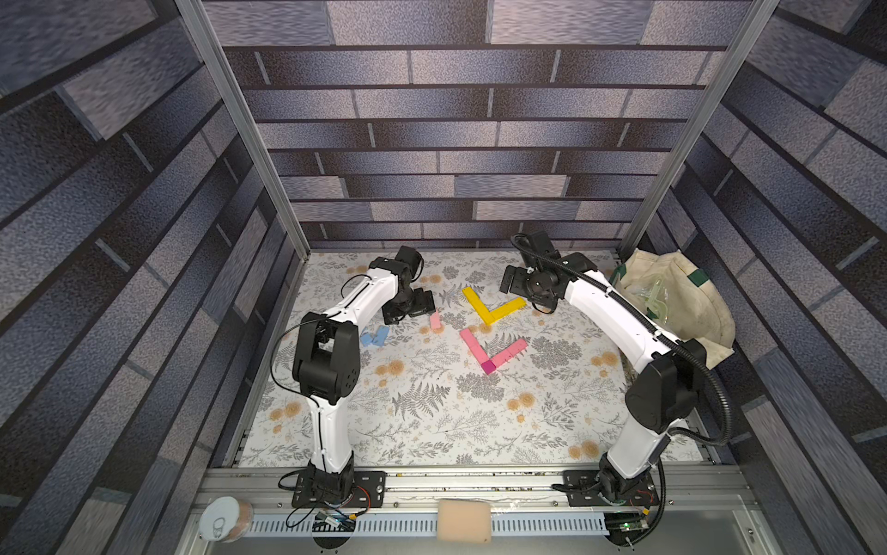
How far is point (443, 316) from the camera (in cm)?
105.5
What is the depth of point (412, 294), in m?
0.83
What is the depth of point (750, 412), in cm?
75.0
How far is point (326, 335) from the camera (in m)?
0.57
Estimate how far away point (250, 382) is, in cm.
94.8
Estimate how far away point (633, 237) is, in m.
1.20
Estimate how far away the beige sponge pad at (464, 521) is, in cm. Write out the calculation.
Opposite edges: (435, 521), (492, 521)
Actual span ≈ 12.1 cm
Apparent span = 492 - 435 = 57 px
Focal length ≈ 330 px
Distance from the camera = focal length × actual span / apparent span = 330 × 12.1 / 57 = 70.1 cm
